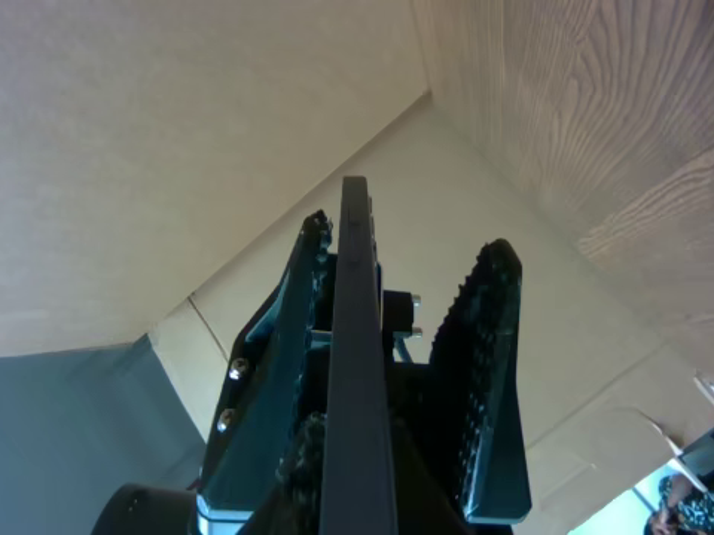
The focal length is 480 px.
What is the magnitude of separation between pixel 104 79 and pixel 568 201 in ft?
1.921

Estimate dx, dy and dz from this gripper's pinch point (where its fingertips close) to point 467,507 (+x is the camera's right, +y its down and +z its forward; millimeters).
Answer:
(29, 33, 39)

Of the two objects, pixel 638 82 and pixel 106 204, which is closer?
pixel 638 82

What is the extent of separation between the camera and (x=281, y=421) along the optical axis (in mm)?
125

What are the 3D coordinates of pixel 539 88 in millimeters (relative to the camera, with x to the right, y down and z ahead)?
(190, -186, 494)

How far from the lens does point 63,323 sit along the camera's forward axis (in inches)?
29.55

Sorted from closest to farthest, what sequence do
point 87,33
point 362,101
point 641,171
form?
point 87,33
point 641,171
point 362,101

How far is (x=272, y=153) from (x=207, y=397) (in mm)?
548

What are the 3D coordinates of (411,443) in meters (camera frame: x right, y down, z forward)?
(0.009, 0.029, 0.079)

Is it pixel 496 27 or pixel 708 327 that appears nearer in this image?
pixel 496 27

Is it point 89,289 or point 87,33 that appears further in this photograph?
point 89,289

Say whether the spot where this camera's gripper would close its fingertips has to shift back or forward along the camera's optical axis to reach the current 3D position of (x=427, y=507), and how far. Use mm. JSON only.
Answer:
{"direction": "back", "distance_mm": 35}

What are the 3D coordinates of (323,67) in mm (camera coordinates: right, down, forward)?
(-43, -260, 627)

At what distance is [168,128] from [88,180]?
10.3 centimetres

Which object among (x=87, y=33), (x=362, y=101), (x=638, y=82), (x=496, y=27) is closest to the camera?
(x=638, y=82)

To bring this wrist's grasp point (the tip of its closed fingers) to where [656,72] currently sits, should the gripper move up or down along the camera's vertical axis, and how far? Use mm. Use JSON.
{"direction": "up", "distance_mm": 170}

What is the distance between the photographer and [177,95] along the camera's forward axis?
50.7cm

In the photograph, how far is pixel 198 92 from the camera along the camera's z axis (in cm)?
52.3

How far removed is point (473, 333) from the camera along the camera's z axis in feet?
0.482

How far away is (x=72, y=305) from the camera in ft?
2.388

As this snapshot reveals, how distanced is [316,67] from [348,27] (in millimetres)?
63

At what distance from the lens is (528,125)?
1.951 feet

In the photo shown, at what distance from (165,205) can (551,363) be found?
2.259 ft

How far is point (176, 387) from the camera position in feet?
3.361

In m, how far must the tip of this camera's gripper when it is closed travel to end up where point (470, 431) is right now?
0.055

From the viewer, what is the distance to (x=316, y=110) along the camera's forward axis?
2.309 ft

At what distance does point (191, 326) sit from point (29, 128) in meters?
0.646
